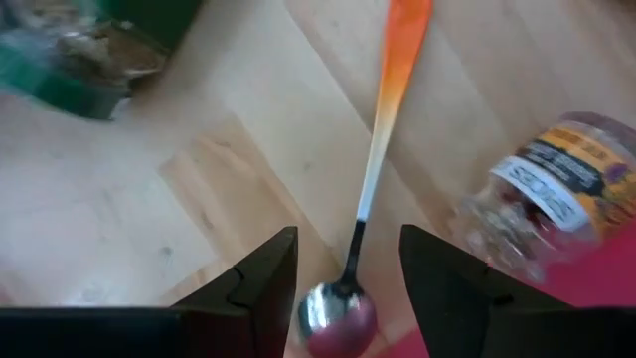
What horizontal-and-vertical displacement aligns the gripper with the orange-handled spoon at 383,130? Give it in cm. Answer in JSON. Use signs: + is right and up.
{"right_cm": 1.4, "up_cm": 3.1}

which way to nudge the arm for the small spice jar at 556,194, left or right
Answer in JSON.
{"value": "right"}

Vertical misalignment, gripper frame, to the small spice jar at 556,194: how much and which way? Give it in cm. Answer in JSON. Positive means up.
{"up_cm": 1.8}

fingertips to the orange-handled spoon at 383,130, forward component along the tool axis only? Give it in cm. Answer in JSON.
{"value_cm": 3.0}

